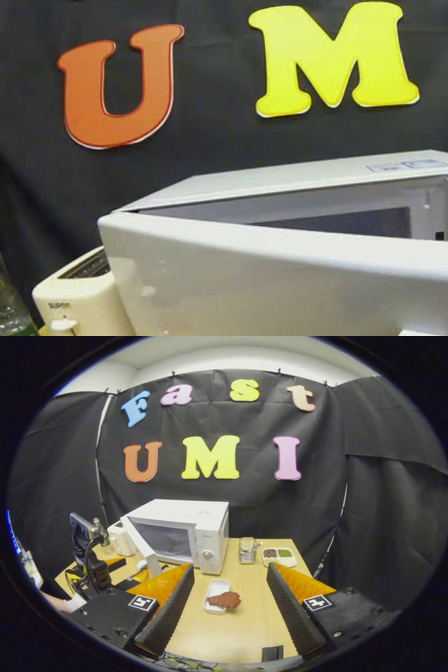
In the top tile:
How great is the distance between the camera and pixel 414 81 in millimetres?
666

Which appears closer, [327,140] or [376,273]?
[376,273]

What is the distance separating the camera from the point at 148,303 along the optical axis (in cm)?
26.8

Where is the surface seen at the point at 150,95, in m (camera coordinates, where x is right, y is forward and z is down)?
(-0.159, 0.740, -0.172)

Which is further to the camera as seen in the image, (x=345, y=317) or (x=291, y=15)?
(x=291, y=15)

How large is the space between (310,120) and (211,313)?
1.881 ft

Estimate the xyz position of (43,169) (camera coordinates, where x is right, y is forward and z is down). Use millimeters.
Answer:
(-418, 755, -13)

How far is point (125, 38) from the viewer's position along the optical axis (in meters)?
0.75

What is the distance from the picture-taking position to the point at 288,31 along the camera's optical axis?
71.0 centimetres

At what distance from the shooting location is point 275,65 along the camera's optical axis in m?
0.71

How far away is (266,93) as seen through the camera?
0.71 meters

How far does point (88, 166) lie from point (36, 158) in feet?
0.47

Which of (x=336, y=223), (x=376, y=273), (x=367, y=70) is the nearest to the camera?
(x=376, y=273)

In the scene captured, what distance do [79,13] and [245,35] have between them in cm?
42.7

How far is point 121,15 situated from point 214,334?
31.30 inches

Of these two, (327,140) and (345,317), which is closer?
(345,317)

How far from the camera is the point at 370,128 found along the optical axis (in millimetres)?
683

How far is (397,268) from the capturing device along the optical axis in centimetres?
11.3

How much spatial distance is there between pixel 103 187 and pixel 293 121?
422 mm

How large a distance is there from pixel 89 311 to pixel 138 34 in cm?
64.1

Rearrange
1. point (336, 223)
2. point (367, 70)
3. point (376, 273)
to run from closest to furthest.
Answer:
point (376, 273)
point (336, 223)
point (367, 70)

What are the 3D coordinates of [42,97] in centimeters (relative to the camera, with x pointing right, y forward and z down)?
(-43.7, 76.1, -19.5)

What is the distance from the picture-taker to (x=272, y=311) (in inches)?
6.29
